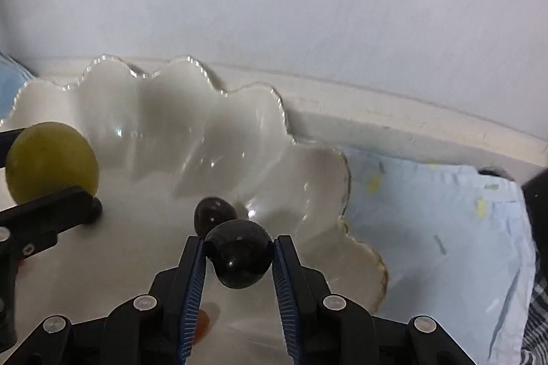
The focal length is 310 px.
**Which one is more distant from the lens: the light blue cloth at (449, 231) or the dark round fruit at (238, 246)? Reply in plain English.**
The light blue cloth sits farther back.

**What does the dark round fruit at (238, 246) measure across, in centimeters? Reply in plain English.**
I'd put it at 2.4 cm.

